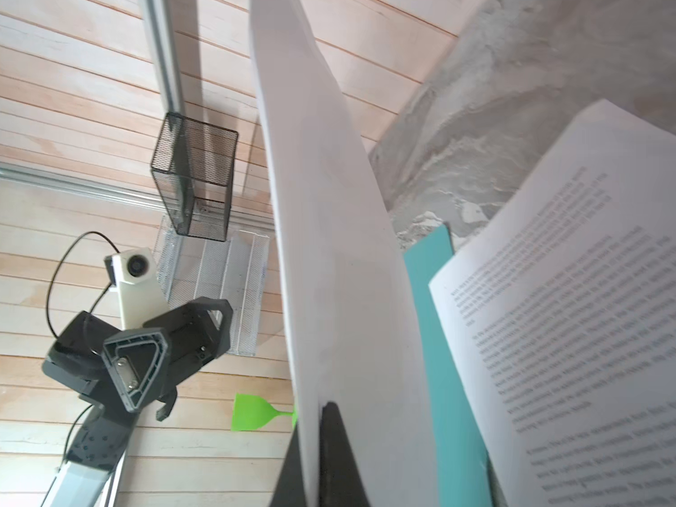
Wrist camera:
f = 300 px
camera depth of the point at (667,402) - 168 millimetres
nearer the camera, the point at (338,397) or the point at (182,246) - the point at (338,397)
camera depth of the point at (591,123) - 222 millimetres
the point at (443,143) distance from viewpoint - 378 millimetres
the point at (241,213) depth (from camera) - 962 millimetres
